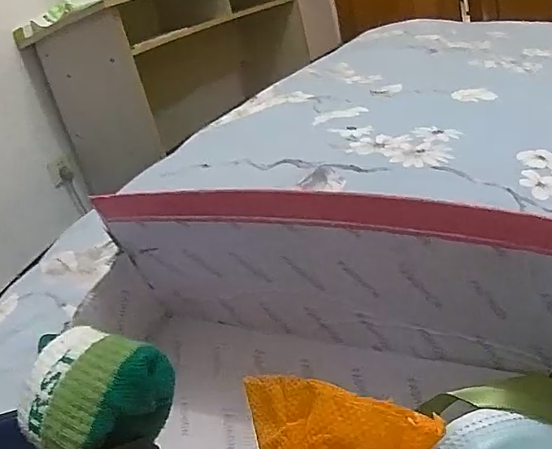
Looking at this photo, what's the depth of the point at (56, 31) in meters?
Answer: 1.304
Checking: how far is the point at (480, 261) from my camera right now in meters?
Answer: 0.164
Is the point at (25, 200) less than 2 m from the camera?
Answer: Yes
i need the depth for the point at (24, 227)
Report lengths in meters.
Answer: 1.419
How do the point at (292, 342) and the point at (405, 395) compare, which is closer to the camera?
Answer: point at (405, 395)
